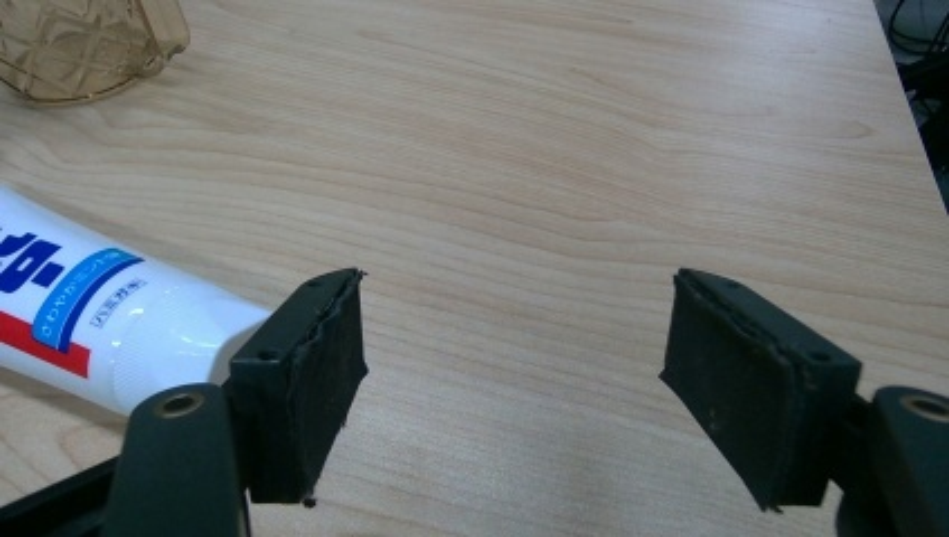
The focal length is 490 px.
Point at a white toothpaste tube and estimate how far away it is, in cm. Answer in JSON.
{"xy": [119, 330], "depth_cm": 11.6}
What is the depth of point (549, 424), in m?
0.143
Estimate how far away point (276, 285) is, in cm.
16.9
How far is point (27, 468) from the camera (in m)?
0.133
